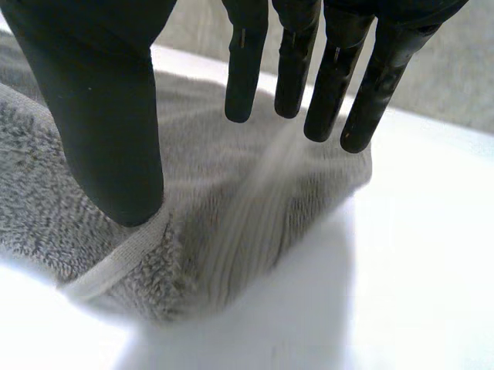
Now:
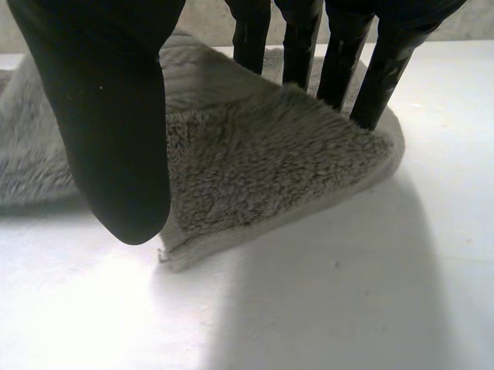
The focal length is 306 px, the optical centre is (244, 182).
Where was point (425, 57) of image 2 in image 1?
[425, 134]
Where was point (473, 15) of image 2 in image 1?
[477, 108]
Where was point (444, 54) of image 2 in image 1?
[443, 136]
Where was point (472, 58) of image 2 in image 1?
[466, 148]
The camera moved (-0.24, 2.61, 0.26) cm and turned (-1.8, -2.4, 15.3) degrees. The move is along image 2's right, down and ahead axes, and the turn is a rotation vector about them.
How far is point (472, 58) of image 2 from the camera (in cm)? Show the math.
In image 1: (466, 148)
Lens distortion: small
Without the rotation = (466, 148) rotated by (1.8, 2.4, -15.3) degrees = (469, 76)
Shift in y = 76 - 58 = 18 px
Pixels from centre = 76 - 182 = -106 px
Depth = (focal length * move down - pixels from centre * move ahead) / shift = (306 * 2.61 - (-106) * 0.26) / 18 = (798.66 - (-27.56)) / 18 = 826.22 / 18 = 45.9 cm
